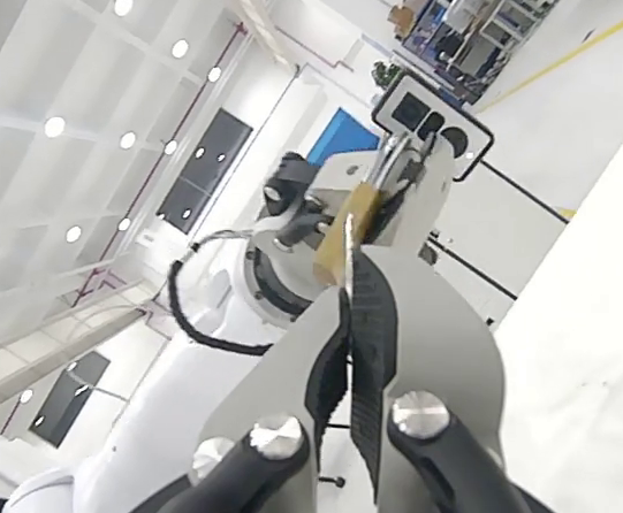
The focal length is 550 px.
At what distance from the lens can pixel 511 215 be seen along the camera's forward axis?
2129 mm

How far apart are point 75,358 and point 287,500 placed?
6.539 metres

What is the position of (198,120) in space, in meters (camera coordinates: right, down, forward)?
(-1.239, -1.566, 6.327)

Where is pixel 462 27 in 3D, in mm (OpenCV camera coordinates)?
(1563, -2347, 5635)

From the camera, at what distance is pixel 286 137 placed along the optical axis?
625.5cm

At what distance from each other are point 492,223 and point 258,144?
4.478 meters

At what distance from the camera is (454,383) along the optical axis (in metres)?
0.090

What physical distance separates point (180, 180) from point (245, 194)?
795 mm

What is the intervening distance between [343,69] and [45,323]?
4.425 metres

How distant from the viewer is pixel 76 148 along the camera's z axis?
5.528 meters

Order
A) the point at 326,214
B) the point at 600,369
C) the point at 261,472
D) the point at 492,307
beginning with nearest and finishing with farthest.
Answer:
the point at 261,472
the point at 326,214
the point at 600,369
the point at 492,307

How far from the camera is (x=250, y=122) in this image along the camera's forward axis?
20.619 feet

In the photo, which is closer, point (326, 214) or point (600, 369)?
point (326, 214)

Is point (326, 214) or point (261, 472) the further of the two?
point (326, 214)

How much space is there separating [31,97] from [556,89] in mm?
4153

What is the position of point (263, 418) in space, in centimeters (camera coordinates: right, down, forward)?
(-0.7, 2.6, 9.0)

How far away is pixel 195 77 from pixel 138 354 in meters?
3.174

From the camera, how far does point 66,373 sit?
19.630ft

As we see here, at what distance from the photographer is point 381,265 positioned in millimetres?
112

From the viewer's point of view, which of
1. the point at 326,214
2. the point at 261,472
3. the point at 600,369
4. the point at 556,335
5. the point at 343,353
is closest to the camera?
the point at 261,472

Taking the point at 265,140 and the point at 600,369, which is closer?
the point at 600,369

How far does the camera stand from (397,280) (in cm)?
10.6

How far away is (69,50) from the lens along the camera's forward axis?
4744mm
